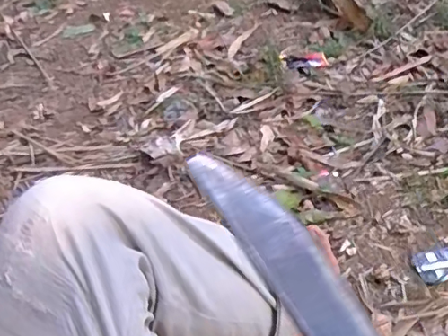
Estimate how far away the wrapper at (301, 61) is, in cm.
139.1
